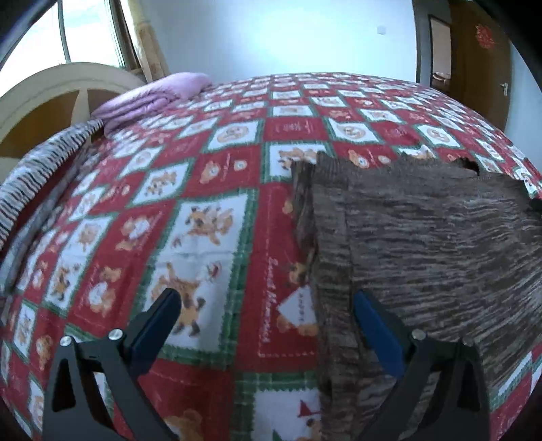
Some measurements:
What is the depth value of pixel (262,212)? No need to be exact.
Roughly 18 centimeters from the viewpoint.
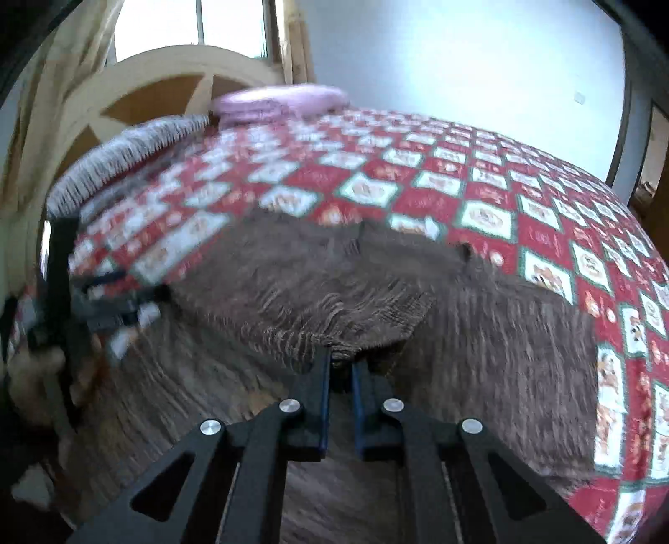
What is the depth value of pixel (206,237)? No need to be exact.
Roughly 32 centimeters from the viewpoint.
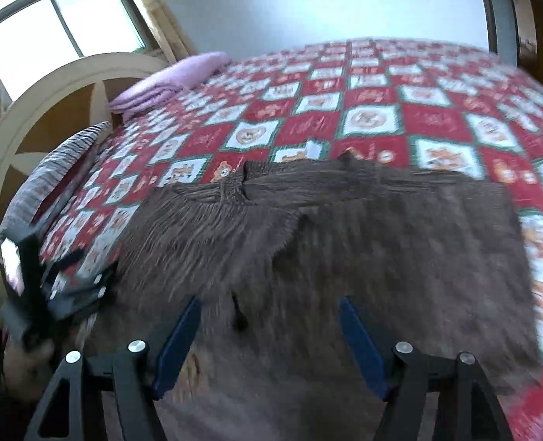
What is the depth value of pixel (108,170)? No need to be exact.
Roughly 56 centimeters from the viewpoint.
